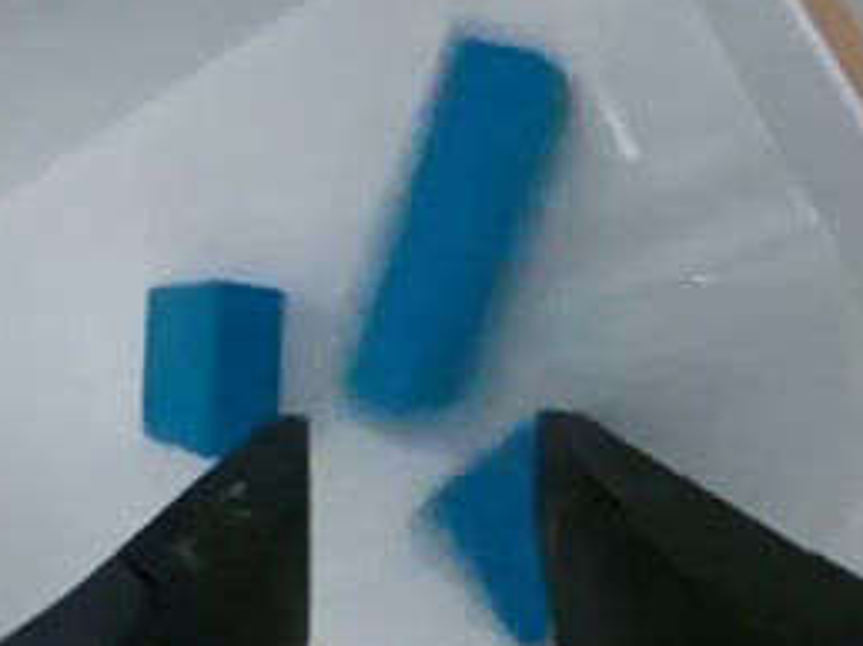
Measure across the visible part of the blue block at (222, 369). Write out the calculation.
Physical size ≈ 2.6 cm
Opposite edges: (145, 369), (279, 369)
Size in the image = 279 - 145 = 134 px
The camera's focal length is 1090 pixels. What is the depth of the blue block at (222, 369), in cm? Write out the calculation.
Depth = focal length * physical size / size in the image = 1090 * 2.6 / 134 = 21.1 cm
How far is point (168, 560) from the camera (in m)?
0.072
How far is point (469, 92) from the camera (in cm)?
17.9
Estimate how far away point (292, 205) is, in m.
0.211
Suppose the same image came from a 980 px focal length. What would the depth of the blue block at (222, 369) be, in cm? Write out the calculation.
Depth = focal length * physical size / size in the image = 980 * 2.6 / 134 = 19.0 cm
